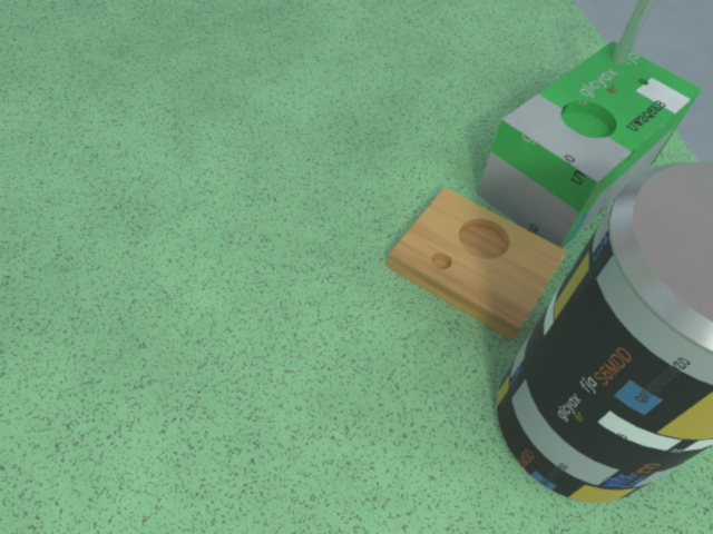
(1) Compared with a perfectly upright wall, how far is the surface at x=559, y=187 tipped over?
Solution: Approximately 0 degrees.
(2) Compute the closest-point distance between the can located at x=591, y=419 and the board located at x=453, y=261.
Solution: Approximately 0.9 centimeters.
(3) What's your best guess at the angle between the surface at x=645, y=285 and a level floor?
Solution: Approximately 45 degrees.
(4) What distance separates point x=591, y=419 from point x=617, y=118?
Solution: Approximately 16.4 centimeters.
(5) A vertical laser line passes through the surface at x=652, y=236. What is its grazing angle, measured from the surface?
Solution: Approximately 90 degrees.
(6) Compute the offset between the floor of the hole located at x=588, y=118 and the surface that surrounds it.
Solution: Approximately 0.7 centimeters.
